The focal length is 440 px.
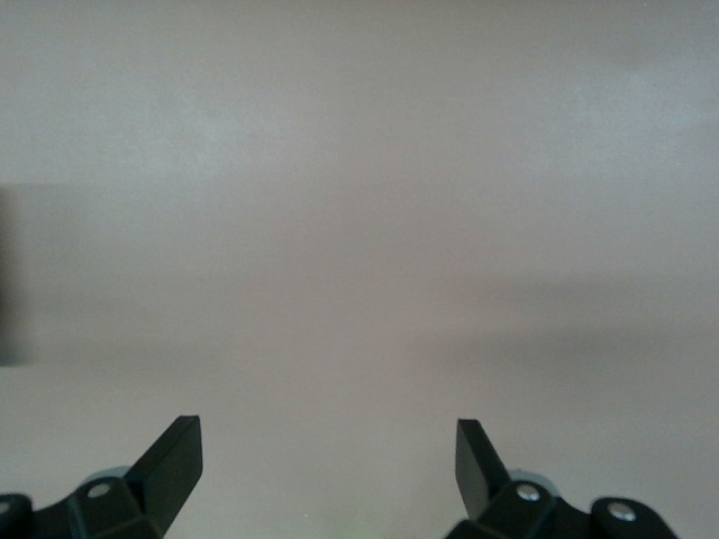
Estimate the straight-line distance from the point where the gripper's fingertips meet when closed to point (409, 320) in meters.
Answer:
0.433

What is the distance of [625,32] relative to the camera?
51.8 centimetres

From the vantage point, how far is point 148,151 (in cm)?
55.8

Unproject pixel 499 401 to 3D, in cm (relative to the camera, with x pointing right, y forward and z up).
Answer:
(19.2, 60.8, -18.3)

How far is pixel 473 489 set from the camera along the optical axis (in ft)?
0.419

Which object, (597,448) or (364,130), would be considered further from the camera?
(597,448)

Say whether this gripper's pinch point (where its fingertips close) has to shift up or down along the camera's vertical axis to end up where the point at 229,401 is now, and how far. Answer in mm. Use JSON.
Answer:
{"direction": "down", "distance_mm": 126}

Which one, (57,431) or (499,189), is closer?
(499,189)

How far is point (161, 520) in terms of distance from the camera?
12.3 centimetres

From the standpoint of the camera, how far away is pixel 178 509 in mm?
130

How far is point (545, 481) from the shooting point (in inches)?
24.77

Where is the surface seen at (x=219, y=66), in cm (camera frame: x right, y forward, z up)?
(-17.8, 53.7, 25.5)

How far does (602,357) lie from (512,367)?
123 mm

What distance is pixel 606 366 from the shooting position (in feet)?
1.951

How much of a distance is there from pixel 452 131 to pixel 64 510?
53.1cm

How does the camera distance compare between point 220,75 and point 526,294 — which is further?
point 526,294

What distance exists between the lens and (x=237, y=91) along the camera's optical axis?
542 mm

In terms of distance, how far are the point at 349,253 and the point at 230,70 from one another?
0.273m

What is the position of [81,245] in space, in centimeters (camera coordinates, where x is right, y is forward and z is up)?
(-38.0, 58.3, 3.5)

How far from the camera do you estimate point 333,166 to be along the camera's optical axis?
21.86 inches

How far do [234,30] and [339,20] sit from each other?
0.130 metres

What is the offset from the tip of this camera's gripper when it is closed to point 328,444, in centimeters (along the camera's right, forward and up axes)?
(-3.8, 46.3, -19.0)

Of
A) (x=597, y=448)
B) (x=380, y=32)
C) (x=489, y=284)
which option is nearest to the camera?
(x=380, y=32)

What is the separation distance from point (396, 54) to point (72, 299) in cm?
54.2

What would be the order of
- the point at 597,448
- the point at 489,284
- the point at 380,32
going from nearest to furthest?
the point at 380,32, the point at 489,284, the point at 597,448

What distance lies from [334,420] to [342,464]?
0.232ft

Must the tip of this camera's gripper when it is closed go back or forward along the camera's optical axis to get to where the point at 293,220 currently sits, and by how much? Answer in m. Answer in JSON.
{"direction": "forward", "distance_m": 0.406}
